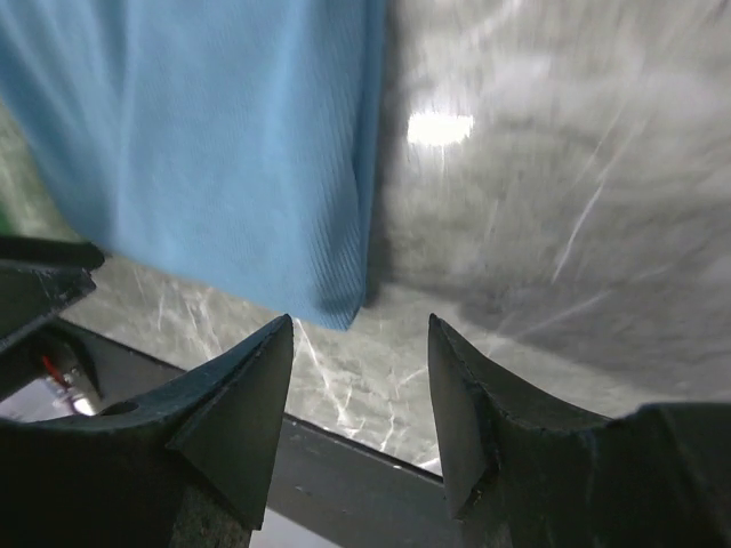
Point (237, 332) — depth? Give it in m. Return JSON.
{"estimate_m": 0.237}
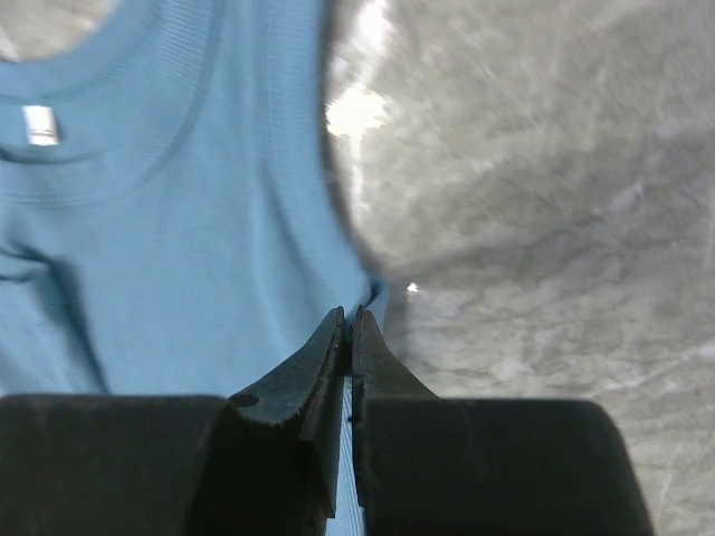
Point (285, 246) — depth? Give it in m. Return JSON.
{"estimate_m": 0.182}
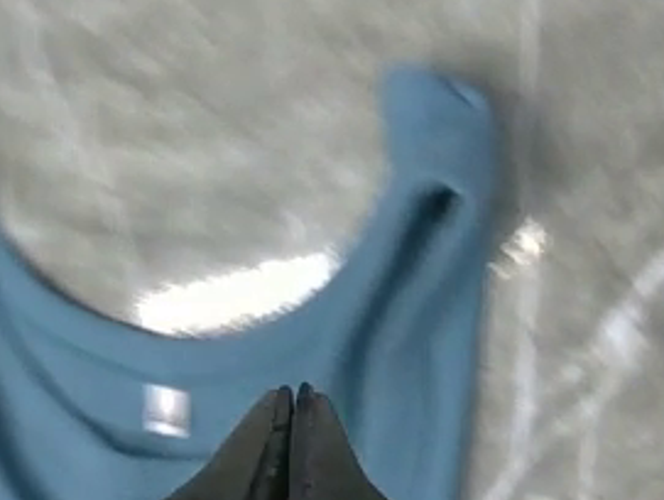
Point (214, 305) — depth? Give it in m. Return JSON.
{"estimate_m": 0.325}
